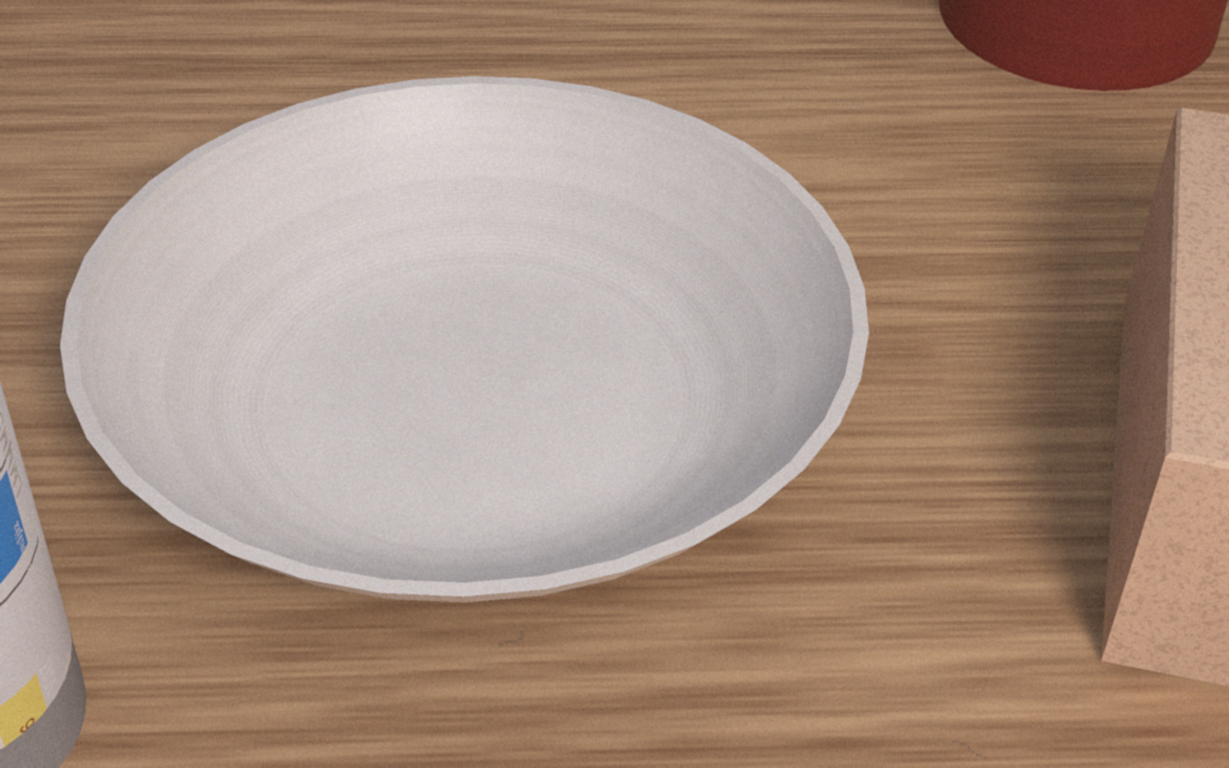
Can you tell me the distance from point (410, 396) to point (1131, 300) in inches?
6.19

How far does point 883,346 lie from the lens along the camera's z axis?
0.40 m

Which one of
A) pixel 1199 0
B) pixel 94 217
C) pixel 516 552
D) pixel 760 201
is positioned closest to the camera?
pixel 516 552

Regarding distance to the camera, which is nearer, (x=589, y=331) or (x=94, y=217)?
(x=589, y=331)

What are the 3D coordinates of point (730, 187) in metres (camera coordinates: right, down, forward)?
(0.025, -0.043, 0.398)

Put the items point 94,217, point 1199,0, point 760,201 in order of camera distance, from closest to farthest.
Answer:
point 760,201
point 94,217
point 1199,0

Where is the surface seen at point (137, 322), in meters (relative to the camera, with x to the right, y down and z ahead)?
(-0.097, -0.013, 0.367)

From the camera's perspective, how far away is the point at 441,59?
0.48 m

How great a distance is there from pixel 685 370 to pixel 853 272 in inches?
1.66

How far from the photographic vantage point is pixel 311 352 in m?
0.39

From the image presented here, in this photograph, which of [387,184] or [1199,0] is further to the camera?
[1199,0]

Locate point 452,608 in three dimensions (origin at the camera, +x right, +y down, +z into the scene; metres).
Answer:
(-0.030, 0.042, 0.340)

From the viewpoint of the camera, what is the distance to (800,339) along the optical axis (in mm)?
368

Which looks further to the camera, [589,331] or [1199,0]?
[1199,0]

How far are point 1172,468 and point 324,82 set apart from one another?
258 millimetres

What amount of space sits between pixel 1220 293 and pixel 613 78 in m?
0.19

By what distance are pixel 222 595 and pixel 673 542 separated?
90 mm

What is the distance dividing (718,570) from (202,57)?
0.22m

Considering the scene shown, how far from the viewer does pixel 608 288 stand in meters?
0.40

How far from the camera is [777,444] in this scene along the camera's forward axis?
345 mm

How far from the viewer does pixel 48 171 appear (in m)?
0.44

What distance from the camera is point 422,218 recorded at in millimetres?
412

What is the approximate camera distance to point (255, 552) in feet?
1.01
